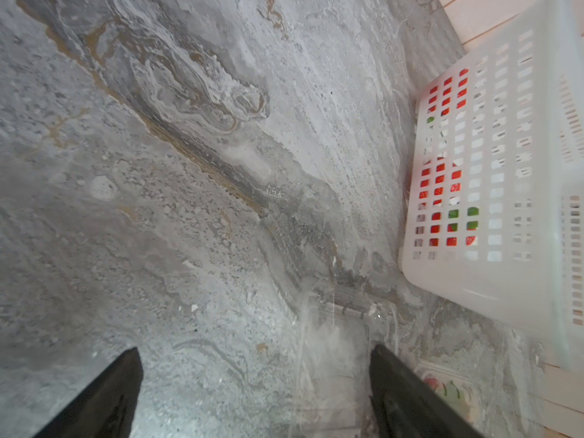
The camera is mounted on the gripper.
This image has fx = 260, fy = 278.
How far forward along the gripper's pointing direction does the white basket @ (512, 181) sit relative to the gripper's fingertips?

10.2 cm

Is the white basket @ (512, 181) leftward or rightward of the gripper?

right

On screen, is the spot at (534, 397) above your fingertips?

no

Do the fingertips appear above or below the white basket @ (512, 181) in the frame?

below

